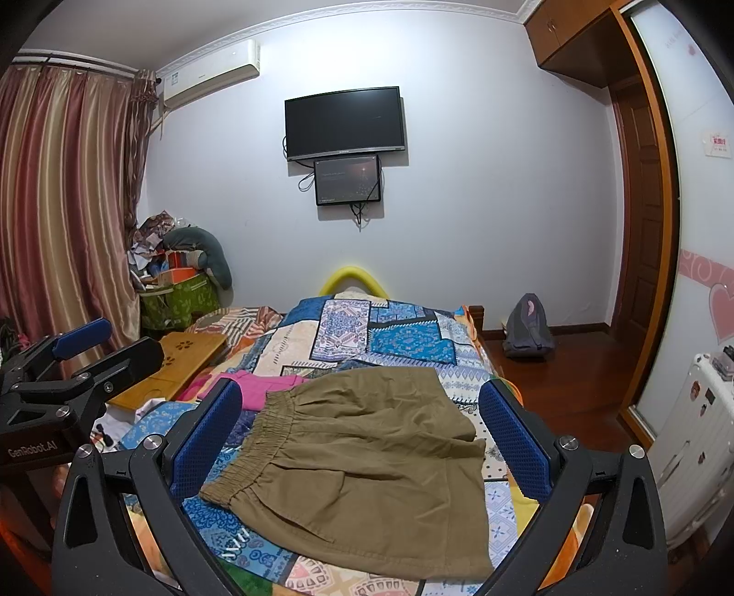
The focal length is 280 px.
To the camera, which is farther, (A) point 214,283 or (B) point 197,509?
(A) point 214,283

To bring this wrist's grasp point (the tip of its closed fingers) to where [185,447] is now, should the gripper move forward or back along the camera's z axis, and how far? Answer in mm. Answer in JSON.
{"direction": "back", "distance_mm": 63}

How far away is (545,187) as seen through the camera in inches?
59.09

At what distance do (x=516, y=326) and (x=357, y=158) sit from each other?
4.739 ft

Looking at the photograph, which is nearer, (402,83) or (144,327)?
(402,83)

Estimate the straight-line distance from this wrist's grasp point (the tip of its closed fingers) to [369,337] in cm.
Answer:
77.9

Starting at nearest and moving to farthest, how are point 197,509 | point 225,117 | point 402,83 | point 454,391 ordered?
point 197,509
point 454,391
point 402,83
point 225,117

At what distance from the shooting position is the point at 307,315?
3.350 feet

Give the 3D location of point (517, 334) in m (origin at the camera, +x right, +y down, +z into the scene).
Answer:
(1.000, 0.192, 1.589)

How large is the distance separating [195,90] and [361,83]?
4.204ft

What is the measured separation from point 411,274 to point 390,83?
1293 millimetres

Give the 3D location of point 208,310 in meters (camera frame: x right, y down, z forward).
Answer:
(-1.070, 0.046, 1.808)

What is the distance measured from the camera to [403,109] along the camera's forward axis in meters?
1.46

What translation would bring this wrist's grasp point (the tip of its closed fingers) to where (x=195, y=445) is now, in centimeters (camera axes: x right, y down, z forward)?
(-5.3, 0.8, -5.9)

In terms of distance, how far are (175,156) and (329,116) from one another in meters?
1.29

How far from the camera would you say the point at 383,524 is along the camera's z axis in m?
0.25

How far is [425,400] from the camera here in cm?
53.0

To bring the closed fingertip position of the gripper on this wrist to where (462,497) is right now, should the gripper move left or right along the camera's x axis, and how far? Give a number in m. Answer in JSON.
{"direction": "right", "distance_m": 0.143}

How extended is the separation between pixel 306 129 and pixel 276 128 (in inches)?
9.76

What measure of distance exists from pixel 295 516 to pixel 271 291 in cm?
181.8

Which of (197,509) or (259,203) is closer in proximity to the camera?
(197,509)

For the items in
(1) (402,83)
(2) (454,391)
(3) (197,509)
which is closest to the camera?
(3) (197,509)

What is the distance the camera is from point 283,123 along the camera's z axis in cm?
155.8

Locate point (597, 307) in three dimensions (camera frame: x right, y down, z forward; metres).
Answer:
(1.955, 0.027, 1.718)

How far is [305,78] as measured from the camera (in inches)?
56.23

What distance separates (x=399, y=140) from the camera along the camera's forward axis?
1478 millimetres

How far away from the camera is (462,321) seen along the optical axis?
1122 millimetres
